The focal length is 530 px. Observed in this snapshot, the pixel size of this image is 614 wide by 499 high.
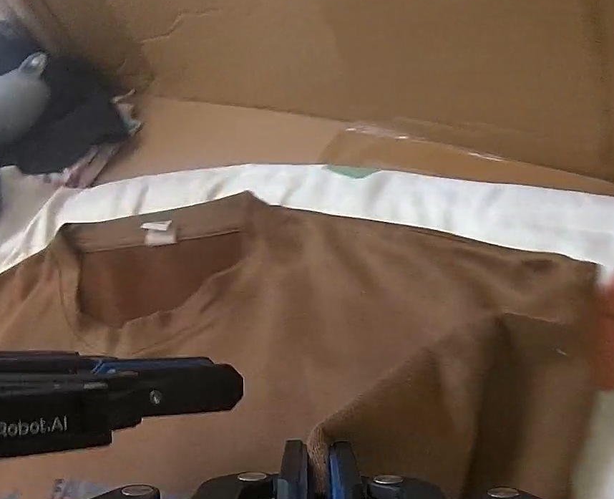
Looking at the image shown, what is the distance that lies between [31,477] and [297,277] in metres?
0.222

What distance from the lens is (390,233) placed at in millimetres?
310

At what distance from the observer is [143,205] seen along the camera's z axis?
432 mm

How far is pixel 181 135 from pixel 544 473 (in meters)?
0.476

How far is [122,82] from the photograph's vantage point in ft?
2.163

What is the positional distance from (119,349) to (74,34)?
1.588 ft

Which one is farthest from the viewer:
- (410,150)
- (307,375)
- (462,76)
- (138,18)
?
(138,18)

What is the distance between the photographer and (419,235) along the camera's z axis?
303mm

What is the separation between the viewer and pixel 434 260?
289mm

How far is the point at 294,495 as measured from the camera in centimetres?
8.9

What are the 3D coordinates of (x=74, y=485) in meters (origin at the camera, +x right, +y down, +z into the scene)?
(-0.145, 0.140, 0.279)

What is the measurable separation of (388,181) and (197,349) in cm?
16.6

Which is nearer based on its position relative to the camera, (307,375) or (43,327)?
(307,375)

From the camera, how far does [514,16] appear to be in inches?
10.35

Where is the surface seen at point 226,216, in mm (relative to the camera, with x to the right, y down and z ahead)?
(-55, -23, 363)

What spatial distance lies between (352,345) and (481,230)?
0.335ft

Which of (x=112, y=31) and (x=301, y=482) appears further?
(x=112, y=31)

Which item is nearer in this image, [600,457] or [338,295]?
[600,457]

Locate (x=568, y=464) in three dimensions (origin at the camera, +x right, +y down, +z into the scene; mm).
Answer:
(113, 89, 195)

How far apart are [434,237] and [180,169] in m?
0.290

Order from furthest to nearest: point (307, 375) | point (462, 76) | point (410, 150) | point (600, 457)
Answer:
point (410, 150), point (462, 76), point (307, 375), point (600, 457)

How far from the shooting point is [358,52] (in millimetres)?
379

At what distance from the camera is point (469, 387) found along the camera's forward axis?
0.178 metres
